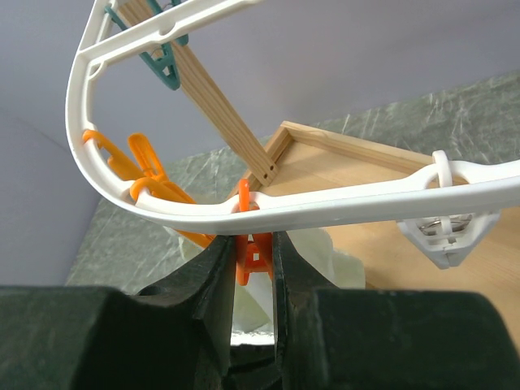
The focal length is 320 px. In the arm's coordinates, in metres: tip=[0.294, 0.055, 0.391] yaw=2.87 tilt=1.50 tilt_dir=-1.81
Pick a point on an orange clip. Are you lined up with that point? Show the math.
Orange clip: at (258, 248)
Where the gripper would land, going straight down: (396, 352)
Gap right in the image ≈ 0.007 m (measured in the arm's xy plane; from this camera angle, the point appears left of the landing spot)
Gap up in the image ≈ -0.014 m (measured in the arm's xy plane; from this camera angle, the point appears above the landing spot)
Image right, in the arm's axes = (cos(yaw), sin(yaw)) = (cos(2.87), sin(2.87)) = (-0.963, 0.268)
Image up, in the arm's axes = (-sin(yaw), cos(yaw)) = (-0.268, -0.963)
Move = gap right × image right + gap up × image up = 0.007 × (-0.963, 0.268) + (-0.014) × (-0.268, -0.963) = (-0.003, 0.015) m
Target = tip + move = (0.294, 0.055) + (-0.003, 0.015) = (0.291, 0.070) m
Distance to move = √((-0.003)² + 0.015²) = 0.015 m
Lined up (within 0.02 m)? 0.015 < 0.02, so yes
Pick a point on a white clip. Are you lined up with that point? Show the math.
White clip: at (447, 239)
Where the gripper would land, going straight down: (396, 352)
Gap right in the image ≈ 0.076 m
Gap up in the image ≈ -0.022 m (measured in the arm's xy plane; from this camera angle, the point appears above the landing spot)
Image right, in the arm's axes = (cos(yaw), sin(yaw)) = (cos(2.87), sin(2.87)) = (-0.963, 0.268)
Image up, in the arm's axes = (-sin(yaw), cos(yaw)) = (-0.268, -0.963)
Move = gap right × image right + gap up × image up = 0.076 × (-0.963, 0.268) + (-0.022) × (-0.268, -0.963) = (-0.067, 0.042) m
Target = tip + move = (0.294, 0.055) + (-0.067, 0.042) = (0.227, 0.097) m
Distance to move = √((-0.067)² + 0.042²) = 0.079 m
Lined up (within 0.02 m)? 0.079 ≥ 0.02, so no
